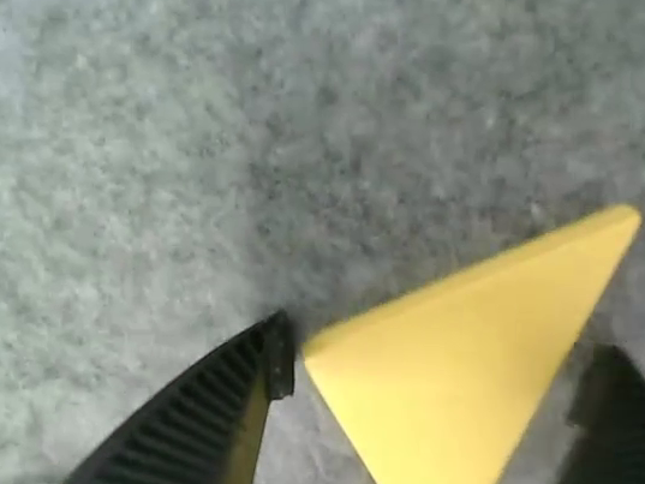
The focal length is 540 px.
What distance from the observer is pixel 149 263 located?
0.117 m

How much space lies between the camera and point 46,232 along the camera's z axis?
11.6cm

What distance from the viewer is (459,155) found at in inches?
4.06

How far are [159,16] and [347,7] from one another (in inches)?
1.36

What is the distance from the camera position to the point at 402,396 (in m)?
0.116

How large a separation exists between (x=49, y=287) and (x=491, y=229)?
3.74 inches

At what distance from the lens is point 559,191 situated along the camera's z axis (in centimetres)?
10.3

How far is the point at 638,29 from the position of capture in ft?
0.306

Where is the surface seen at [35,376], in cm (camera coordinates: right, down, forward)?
(-6.7, 3.2, 12.9)

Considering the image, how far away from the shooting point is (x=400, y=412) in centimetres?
11.7

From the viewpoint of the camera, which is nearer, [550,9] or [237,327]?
[550,9]

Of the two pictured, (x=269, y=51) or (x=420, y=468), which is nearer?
(x=269, y=51)

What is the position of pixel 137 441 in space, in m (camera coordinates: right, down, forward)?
(-0.029, 0.031, 0.086)

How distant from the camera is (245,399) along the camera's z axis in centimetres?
9.8

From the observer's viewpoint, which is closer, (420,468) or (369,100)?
(369,100)

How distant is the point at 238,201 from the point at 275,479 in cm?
7.1

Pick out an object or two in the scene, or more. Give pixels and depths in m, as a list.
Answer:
- yellow triangle (469,356): 0.111 m

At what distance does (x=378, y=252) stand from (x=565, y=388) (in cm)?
5.0
